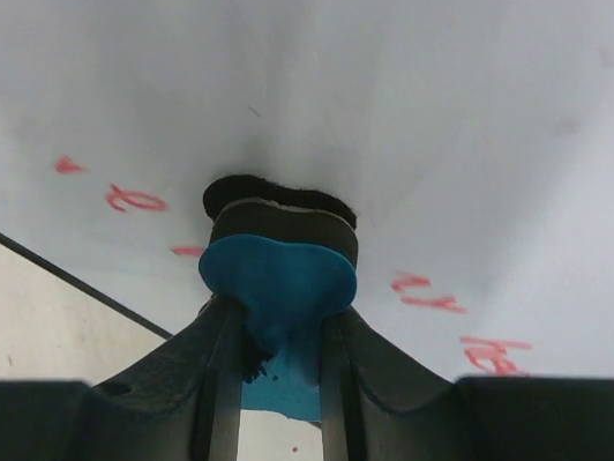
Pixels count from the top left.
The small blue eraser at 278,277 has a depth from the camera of 116mm.
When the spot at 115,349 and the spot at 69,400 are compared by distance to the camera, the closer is the spot at 69,400.
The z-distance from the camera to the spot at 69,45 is 110mm.
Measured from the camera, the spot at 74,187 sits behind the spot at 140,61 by 30mm.
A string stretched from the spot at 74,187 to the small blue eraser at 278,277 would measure 68mm.
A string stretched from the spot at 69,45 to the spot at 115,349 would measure 158mm.
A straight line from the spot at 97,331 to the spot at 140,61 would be 153mm long.
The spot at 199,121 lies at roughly 119mm from the camera.
